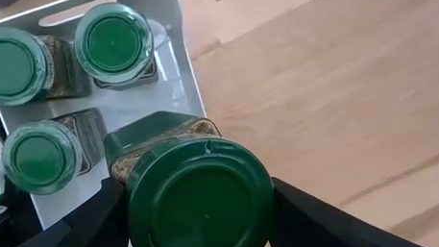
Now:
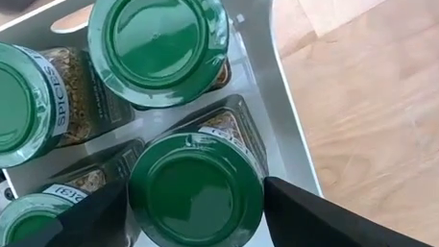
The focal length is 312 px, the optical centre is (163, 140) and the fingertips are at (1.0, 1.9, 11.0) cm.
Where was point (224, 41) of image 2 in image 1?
[150, 49]
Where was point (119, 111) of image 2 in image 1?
[82, 83]
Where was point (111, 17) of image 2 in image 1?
[89, 30]
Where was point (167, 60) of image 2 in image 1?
[119, 57]
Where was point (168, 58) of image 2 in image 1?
[119, 56]
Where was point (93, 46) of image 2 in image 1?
[77, 44]
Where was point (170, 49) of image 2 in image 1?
[120, 52]
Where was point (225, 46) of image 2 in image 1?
[151, 52]
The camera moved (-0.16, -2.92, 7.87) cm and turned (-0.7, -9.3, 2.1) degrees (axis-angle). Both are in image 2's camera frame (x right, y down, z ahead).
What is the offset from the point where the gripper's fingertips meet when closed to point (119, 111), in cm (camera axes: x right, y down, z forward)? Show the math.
In image 1: (82, 83)
Lens distortion: small
Corrected for the turn = (82, 83) rotated by (0.7, 9.3, -2.1) degrees = (132, 83)
Disparity in y = 83 - 111 = -28 px
Pixels from centre = 83 - 140 = -57 px
Depth = (focal length · move down - pixels from centre · move ahead) / disparity = (312 · (-2.92) - (-57) · 7.87) / (-28) = (-911.04 - (-448.59)) / (-28) = -462.45 / (-28) = 16.5 cm
Right of the camera = (x - centre x) · depth / focal length = (119 - 163) · 16.5 / 312 = -2.3 cm
Down from the camera = (y - centre y) · depth / focal length = (111 - 140) · 16.5 / 312 = -1.5 cm
From the fingertips = (right, down, depth) - fingertips = (-2.3, -1.5, 16.5) - (1.0, 1.9, 11.0) = (-3.3, -3.4, 5.5) cm
Between the fingers? no
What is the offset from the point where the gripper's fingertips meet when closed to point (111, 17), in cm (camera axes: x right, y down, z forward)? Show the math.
In image 1: (89, 30)
Lens distortion: too large to triangulate
Depth by eye ≈ 9.3 cm
Right of the camera = (x - centre x) · depth / focal length = (111 - 163) · 9.3 / 312 = -1.6 cm
Down from the camera = (y - centre y) · depth / focal length = (17 - 140) · 9.3 / 312 = -3.7 cm
From the fingertips = (right, down, depth) - fingertips = (-1.6, -3.7, 9.3) - (1.0, 1.9, 11.0) = (-2.6, -5.6, -1.7) cm
Between the fingers? no
